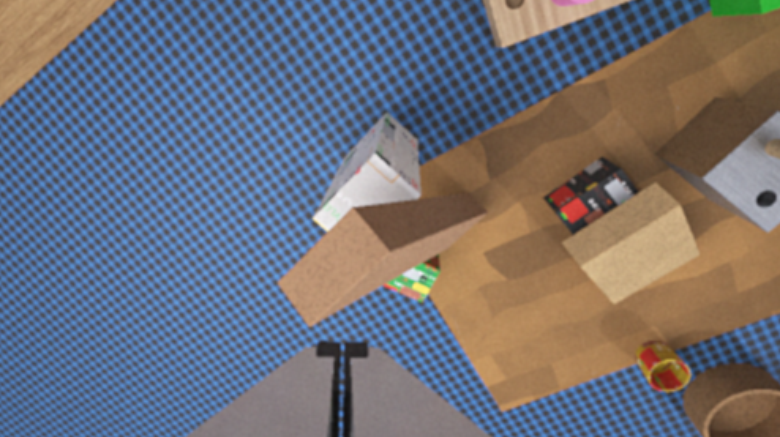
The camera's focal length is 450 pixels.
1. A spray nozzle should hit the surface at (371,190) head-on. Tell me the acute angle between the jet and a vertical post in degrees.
0
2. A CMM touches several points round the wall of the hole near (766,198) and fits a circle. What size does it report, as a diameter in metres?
0.013
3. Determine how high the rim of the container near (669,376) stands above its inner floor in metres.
0.026
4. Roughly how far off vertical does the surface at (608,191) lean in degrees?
90
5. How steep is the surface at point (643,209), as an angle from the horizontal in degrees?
58
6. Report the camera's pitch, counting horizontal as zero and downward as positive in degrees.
67
